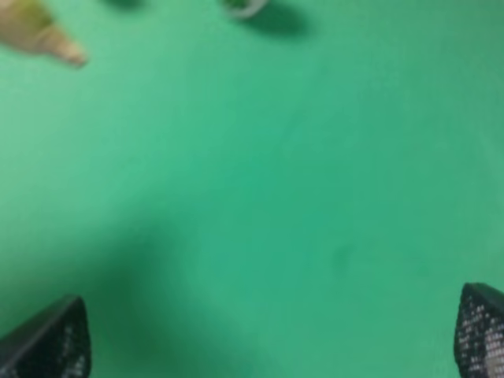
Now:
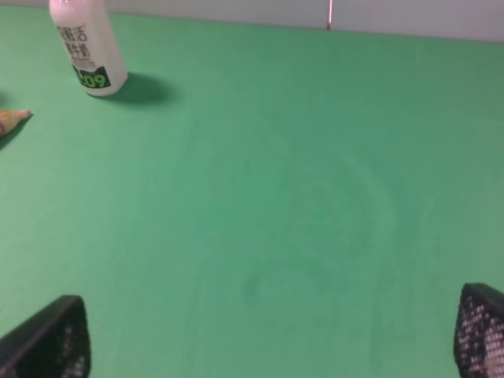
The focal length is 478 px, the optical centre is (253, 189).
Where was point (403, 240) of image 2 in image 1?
out of view
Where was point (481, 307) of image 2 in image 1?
on the gripper
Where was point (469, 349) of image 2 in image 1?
on the gripper
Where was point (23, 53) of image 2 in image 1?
out of view
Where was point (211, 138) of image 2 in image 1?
[338, 84]
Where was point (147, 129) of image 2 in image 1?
[274, 62]
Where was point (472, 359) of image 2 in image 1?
on the gripper
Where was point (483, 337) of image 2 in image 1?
on the gripper
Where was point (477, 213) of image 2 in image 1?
out of view
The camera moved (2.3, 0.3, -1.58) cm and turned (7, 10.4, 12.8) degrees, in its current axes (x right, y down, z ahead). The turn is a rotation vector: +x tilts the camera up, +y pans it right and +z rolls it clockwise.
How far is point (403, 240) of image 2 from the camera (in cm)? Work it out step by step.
Match in image 1: out of view, so can't triangulate
Depth by eye ~ 42.9 cm
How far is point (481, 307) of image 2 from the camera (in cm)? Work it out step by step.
Match in image 1: it moves with the camera, so can't triangulate
Depth by eye ~ 11.4 cm
